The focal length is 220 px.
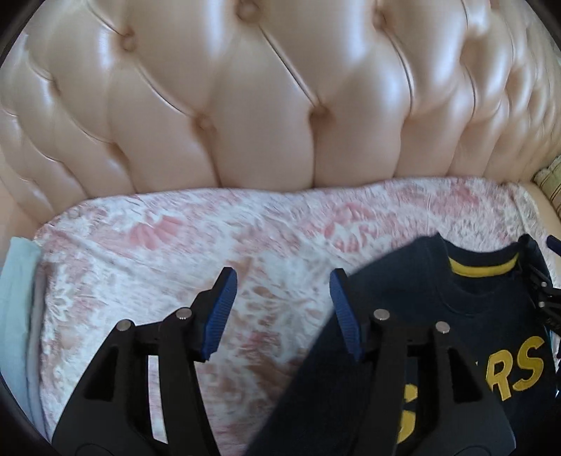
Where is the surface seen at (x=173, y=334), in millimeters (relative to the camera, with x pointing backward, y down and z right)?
(-64, 40, -39)

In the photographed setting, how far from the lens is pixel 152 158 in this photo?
8.39 inches

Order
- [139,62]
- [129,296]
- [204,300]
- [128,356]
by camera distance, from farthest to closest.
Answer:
[129,296] → [139,62] → [204,300] → [128,356]

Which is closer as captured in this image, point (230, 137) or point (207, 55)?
point (207, 55)

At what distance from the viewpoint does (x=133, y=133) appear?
0.591ft

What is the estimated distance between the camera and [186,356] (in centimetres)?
5.6

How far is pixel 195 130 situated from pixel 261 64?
0.098m

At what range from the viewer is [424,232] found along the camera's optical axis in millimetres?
239

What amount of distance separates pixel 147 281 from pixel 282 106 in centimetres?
24.4

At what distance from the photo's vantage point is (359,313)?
0.077 m

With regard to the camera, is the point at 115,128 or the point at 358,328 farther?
the point at 115,128

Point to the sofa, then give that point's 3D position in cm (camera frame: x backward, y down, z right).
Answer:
(267,105), at (-20.6, -12.5, -1.3)

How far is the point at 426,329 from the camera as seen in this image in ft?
0.213

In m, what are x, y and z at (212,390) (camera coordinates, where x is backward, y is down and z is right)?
(-0.136, 0.143, -0.057)

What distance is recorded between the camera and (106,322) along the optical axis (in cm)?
16.1

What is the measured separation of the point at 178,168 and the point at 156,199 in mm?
58

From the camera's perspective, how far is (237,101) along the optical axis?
7.65 inches

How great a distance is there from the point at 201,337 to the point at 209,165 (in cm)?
21.7
